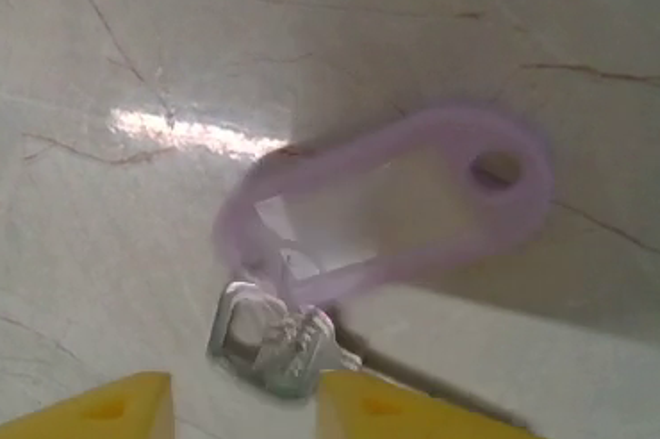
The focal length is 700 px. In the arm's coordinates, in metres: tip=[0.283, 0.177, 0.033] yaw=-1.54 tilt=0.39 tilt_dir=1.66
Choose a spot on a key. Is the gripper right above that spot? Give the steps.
Key: at (277, 341)
Where the gripper would land: (298, 297)
Error right in the image ≈ -0.003 m
Error up in the image ≈ -0.012 m
Image right, in the arm's axes = (cos(yaw), sin(yaw)) = (cos(-1.54), sin(-1.54)) = (0.031, -1.000)
Image up, in the arm's axes = (-sin(yaw), cos(yaw)) = (1.000, 0.031)
Move = error right × image right + error up × image up = -0.003 × (0.031, -1.000) + (-0.012) × (1.000, 0.031) = (-0.012, 0.003) m
Goal = tip + move = (0.283, 0.177) + (-0.012, 0.003) = (0.271, 0.180) m
Length of the move = √((-0.012)² + 0.003²) = 0.012 m
Lined up (within 0.02 m)? 0.012 < 0.02, so yes
